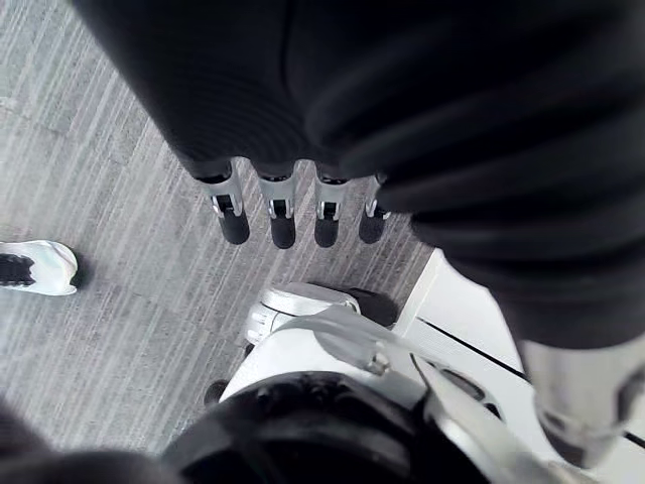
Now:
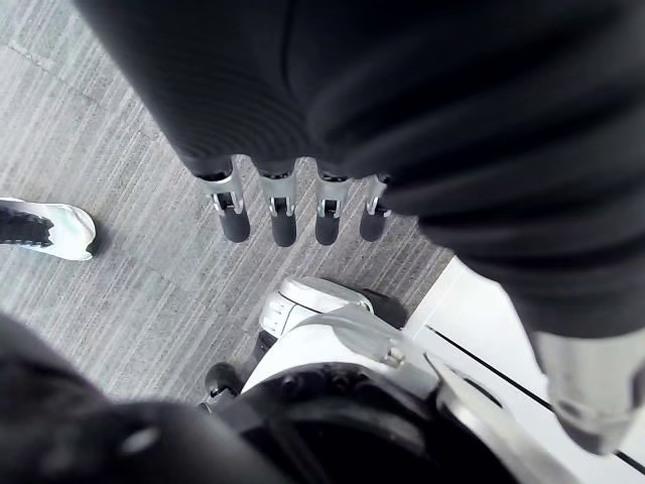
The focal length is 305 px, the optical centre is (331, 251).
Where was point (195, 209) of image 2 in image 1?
[173, 229]
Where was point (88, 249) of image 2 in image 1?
[71, 283]
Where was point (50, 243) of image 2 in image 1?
[33, 281]
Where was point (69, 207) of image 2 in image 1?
[47, 242]
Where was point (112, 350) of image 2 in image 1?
[107, 381]
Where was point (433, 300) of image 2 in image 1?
[421, 291]
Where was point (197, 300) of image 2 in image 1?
[186, 321]
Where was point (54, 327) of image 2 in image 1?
[47, 365]
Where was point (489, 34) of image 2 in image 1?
on the gripper
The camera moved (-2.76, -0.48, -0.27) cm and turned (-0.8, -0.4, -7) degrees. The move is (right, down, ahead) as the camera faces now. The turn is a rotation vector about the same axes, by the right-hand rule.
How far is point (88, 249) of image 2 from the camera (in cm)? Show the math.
Same point in image 1: (71, 283)
Lens distortion: small
Corrected for the turn = (71, 283) rotated by (0.8, 0.4, 7) degrees = (73, 247)
Disparity in x = 73 - 88 = -15 px
Pixels from centre = 73 - 331 = -258 px
Depth = (focal length * move right - pixels from centre * move ahead) / disparity = (305 * (-2.76) - (-258) * (-0.27)) / (-15) = (-841.8 - 69.66) / (-15) = -911.46 / (-15) = 60.8 cm
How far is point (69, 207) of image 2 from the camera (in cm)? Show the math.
Same point in image 1: (47, 242)
Lens distortion: small
Corrected for the turn = (47, 242) rotated by (0.8, 0.4, 7) degrees = (54, 204)
Disparity in x = 54 - 69 = -15 px
Pixels from centre = 54 - 331 = -277 px
Depth = (focal length * move right - pixels from centre * move ahead) / disparity = (305 * (-2.76) - (-277) * (-0.27)) / (-15) = (-841.8 - 74.79) / (-15) = -916.59 / (-15) = 61.1 cm
